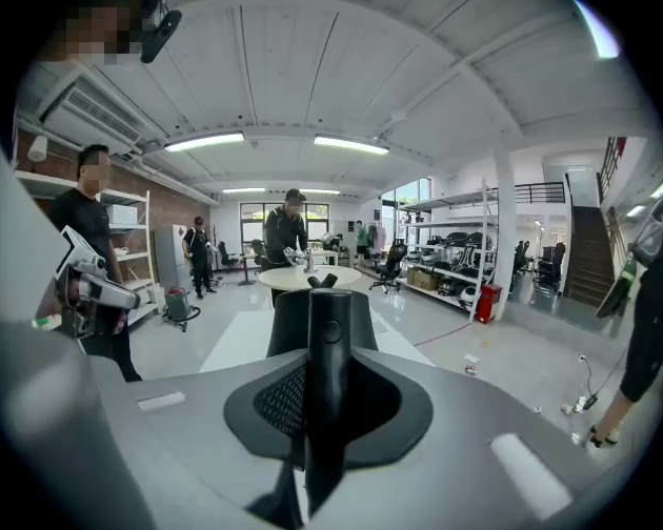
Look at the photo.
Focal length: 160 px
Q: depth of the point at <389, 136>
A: The depth is 212.7 centimeters.
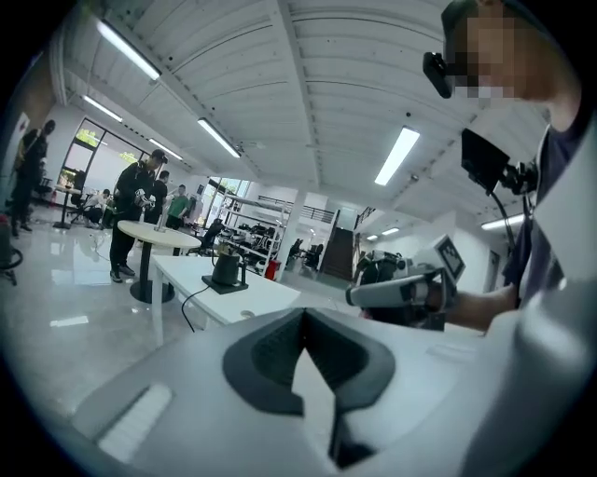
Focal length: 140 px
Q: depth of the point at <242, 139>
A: The depth is 246.3 centimeters.
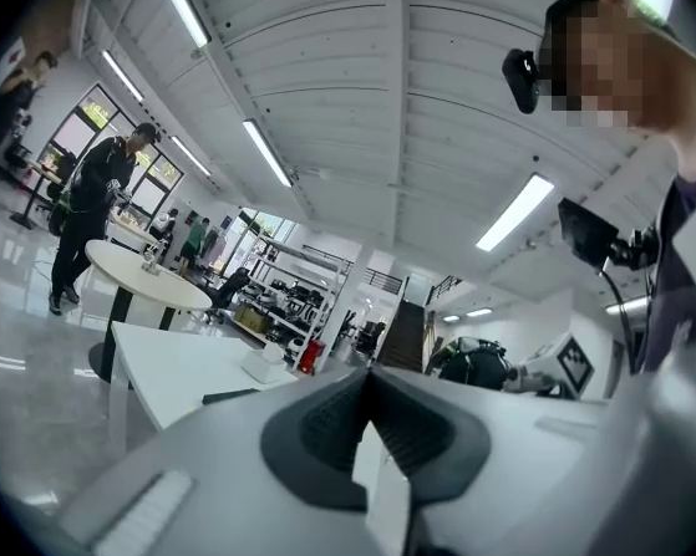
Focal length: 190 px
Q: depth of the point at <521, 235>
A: The depth is 186.0 centimeters.
